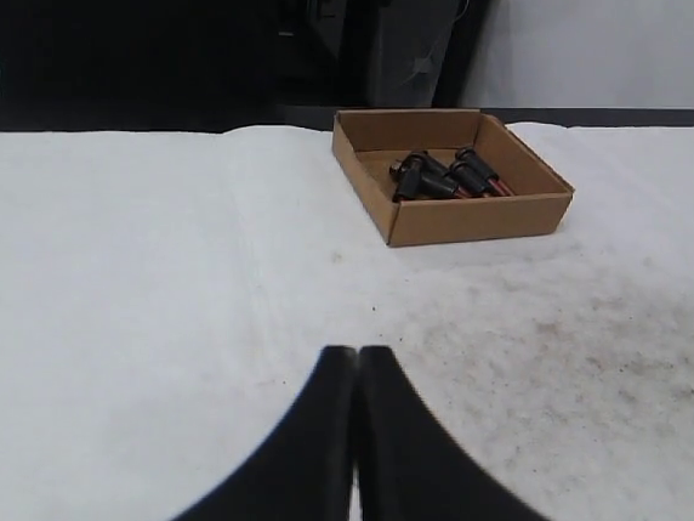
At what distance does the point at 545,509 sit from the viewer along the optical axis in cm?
29.7

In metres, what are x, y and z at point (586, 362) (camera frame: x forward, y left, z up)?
(0.382, -0.150, -0.063)

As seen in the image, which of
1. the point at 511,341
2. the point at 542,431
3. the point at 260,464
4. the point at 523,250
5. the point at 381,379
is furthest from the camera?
the point at 523,250

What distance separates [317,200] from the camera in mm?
479

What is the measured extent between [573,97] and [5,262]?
41.12 inches

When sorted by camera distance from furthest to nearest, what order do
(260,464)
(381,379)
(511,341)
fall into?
1. (511,341)
2. (381,379)
3. (260,464)

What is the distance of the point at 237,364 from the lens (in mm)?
335

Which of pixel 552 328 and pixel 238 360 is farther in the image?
pixel 552 328

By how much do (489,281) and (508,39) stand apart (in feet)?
3.220

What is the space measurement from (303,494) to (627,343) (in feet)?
1.261

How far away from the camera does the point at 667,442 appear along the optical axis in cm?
34.2

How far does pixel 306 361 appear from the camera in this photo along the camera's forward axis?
1.131 ft

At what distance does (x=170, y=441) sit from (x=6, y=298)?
0.140 metres

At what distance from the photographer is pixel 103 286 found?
0.366m

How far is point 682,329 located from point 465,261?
15.4cm

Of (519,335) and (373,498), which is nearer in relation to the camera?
(373,498)

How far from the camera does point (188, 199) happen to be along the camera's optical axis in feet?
1.485

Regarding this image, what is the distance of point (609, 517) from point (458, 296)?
0.158m

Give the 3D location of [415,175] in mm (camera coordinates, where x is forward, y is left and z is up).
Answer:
(498, -57, 71)

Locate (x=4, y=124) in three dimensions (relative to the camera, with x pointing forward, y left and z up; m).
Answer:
(0.504, 0.290, 0.115)

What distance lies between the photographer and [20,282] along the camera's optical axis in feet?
1.175

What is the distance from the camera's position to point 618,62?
3.389 feet
